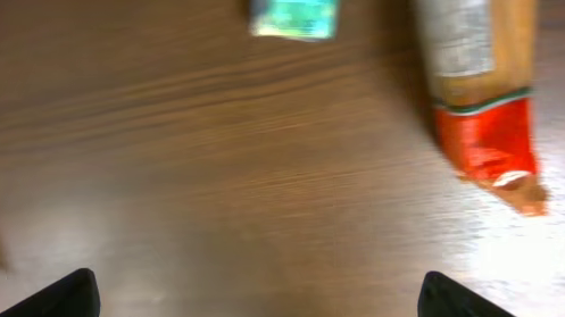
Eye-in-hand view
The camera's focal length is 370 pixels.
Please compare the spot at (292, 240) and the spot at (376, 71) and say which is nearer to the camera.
The spot at (376, 71)
